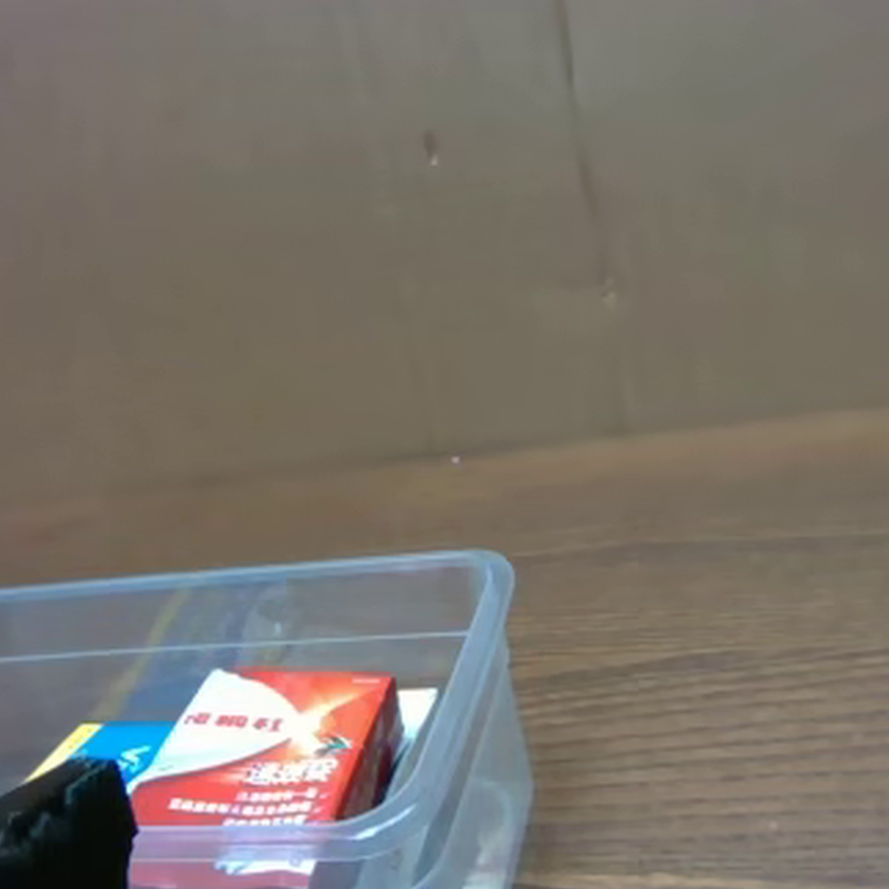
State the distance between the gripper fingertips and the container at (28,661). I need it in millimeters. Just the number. 371
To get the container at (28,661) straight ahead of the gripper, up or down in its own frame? down
